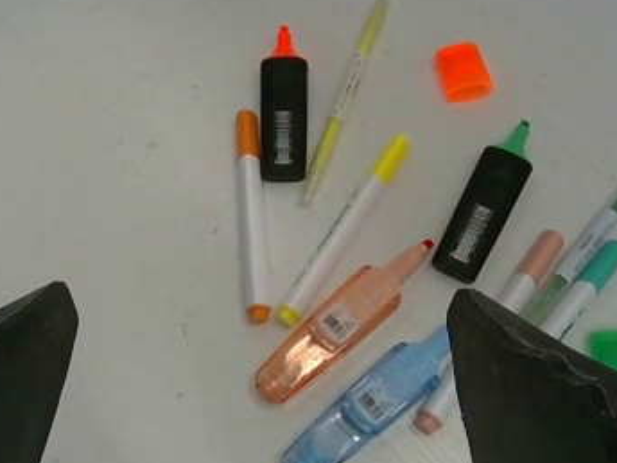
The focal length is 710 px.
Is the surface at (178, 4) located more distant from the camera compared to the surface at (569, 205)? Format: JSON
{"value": true}

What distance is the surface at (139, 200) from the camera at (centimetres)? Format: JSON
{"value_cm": 38.8}

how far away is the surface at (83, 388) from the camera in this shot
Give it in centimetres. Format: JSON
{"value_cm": 34.8}

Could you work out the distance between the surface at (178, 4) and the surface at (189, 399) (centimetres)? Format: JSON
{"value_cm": 24.6}

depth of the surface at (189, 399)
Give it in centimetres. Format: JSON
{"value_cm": 34.5}

